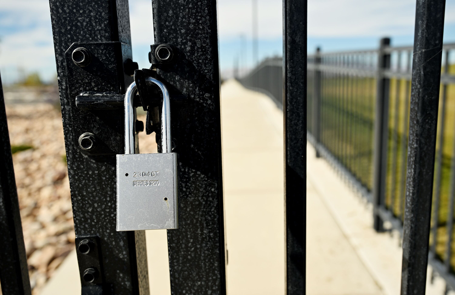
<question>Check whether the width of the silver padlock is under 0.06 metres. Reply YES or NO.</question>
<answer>YES</answer>
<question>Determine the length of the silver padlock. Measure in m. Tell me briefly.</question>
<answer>Looks like 0.108 metres.</answer>
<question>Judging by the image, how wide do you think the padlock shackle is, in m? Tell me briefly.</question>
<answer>Approximately 0.033 metres.</answer>
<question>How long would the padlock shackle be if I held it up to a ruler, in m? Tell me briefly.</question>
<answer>Somewhere around 0.057 metres.</answer>
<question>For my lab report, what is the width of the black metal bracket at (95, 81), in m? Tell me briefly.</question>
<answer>Probably around 0.043 metres.</answer>
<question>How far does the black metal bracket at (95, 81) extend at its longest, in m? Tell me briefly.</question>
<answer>0.086 metres.</answer>
